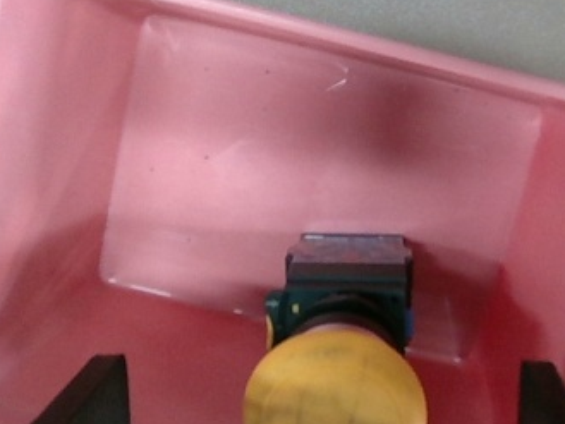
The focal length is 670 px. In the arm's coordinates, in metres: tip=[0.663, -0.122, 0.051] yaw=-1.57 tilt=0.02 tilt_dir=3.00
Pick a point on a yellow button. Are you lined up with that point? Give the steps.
Yellow button: at (335, 416)
Going straight down, the gripper lands at: (329, 376)
Gap right in the picture ≈ 0.003 m
Gap up in the picture ≈ 0.006 m, after correcting for the viewing angle (in raw pixels, the point is below the landing spot)
Picture right, in the arm's axes = (cos(yaw), sin(yaw)) = (cos(-1.57), sin(-1.57)) = (0.001, -1.000)
Picture up, in the arm's axes = (-sin(yaw), cos(yaw)) = (1.000, 0.001)
Move = gap right * picture right + gap up * picture up = 0.003 * (0.001, -1.000) + 0.006 * (1.000, 0.001) = (0.006, -0.003) m
Goal = tip + move = (0.663, -0.122) + (0.006, -0.003) = (0.669, -0.125) m
Distance to move = sqrt(0.006^2 + (-0.003)^2) = 0.007 m
Lined up (within 0.02 m)? 0.007 < 0.02, so yes
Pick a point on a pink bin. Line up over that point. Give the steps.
Pink bin: at (335, 124)
Going straight down, the gripper lands at: (329, 376)
Gap right in the picture ≈ 0.000 m
Gap up in the picture ≈ 0.057 m
Picture right, in the arm's axes = (cos(yaw), sin(yaw)) = (cos(-1.57), sin(-1.57)) = (0.001, -1.000)
Picture up, in the arm's axes = (-sin(yaw), cos(yaw)) = (1.000, 0.001)
Move = gap right * picture right + gap up * picture up = 0.000 * (0.001, -1.000) + 0.057 * (1.000, 0.001) = (0.057, 0.000) m
Goal = tip + move = (0.663, -0.122) + (0.057, 0.000) = (0.720, -0.122) m
Distance to move = sqrt(0.057^2 + 0.000^2) = 0.057 m
Lined up to begin with (within 0.02 m)? 0.057 >= 0.02, so no
